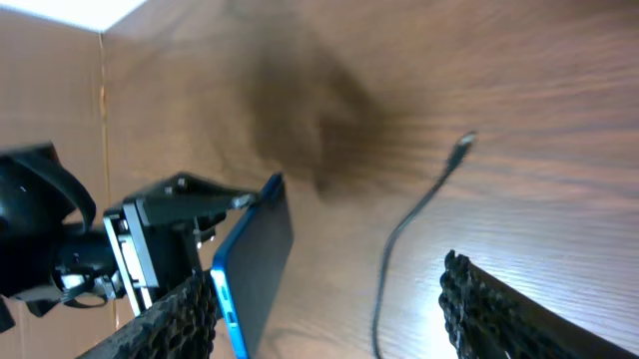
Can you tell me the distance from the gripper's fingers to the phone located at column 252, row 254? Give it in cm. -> 13 cm
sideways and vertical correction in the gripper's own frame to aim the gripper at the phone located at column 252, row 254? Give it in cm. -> 4 cm to the left; 6 cm down
